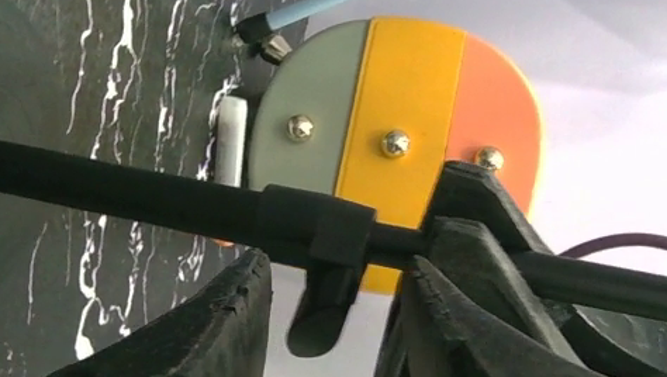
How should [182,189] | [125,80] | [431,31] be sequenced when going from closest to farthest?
[182,189] → [125,80] → [431,31]

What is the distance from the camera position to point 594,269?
0.157 meters

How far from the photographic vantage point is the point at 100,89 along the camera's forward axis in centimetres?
29.9

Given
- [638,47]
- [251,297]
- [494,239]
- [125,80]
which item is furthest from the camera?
[638,47]

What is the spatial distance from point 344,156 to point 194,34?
15.3 cm

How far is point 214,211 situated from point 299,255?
0.027 m

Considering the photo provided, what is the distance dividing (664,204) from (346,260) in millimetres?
659

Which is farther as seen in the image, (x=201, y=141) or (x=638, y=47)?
(x=638, y=47)

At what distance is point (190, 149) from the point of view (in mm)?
427

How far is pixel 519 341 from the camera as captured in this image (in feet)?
0.296

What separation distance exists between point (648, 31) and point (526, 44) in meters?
0.139

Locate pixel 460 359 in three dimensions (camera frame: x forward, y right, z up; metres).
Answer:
(0.082, 0.017, -0.023)

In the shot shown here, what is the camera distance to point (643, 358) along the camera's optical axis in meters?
0.194

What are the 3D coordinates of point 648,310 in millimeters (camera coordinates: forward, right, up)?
(155, 81, -31)

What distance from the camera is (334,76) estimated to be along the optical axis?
503 millimetres

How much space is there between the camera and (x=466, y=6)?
2.411 feet

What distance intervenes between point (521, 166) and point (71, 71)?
1.107ft

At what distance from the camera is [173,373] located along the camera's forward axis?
0.075 m

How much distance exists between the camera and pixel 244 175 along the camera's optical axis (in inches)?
19.83

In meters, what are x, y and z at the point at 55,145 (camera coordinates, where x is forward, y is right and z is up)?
(0.253, -0.115, 0.018)

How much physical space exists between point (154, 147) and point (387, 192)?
0.192 meters

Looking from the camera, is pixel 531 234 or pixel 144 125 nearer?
pixel 531 234

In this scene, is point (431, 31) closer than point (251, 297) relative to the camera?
No
